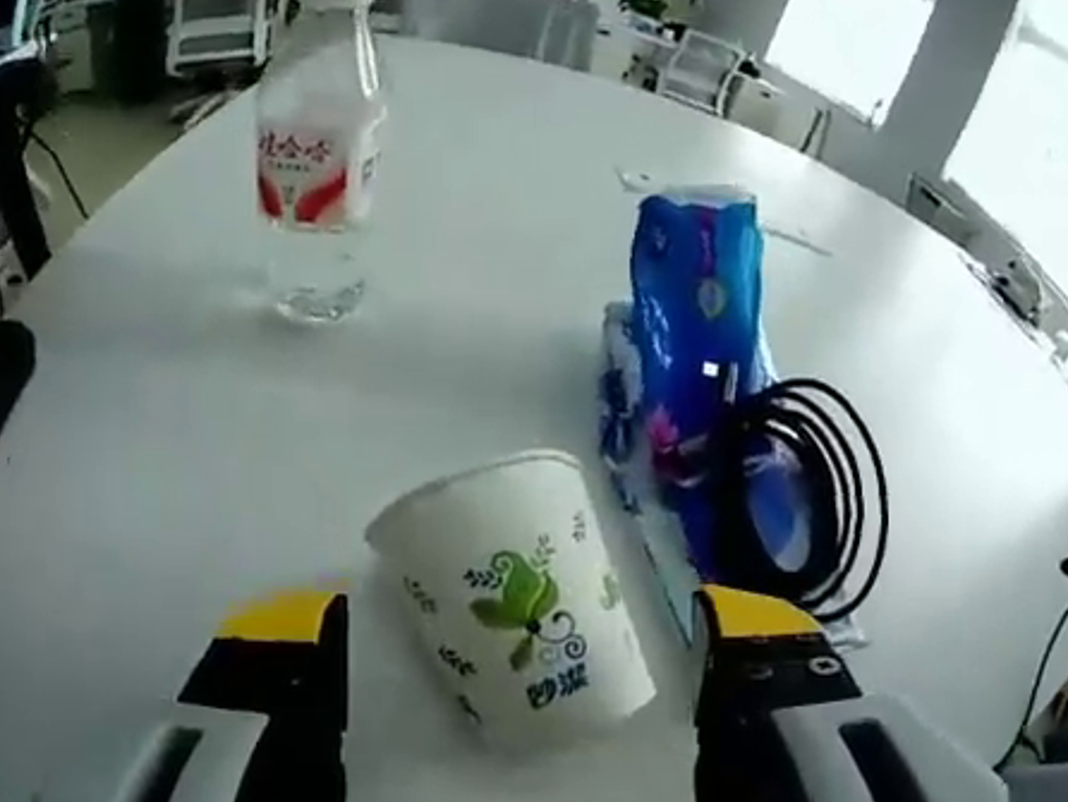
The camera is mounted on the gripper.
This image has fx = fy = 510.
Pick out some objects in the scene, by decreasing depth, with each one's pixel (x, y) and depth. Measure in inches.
white office chair: [702, 70]; 106.2 in
blue plastic package: [698, 257]; 8.8 in
black coiled cable: [793, 415]; 8.7 in
white paper cup: [508, 582]; 4.8 in

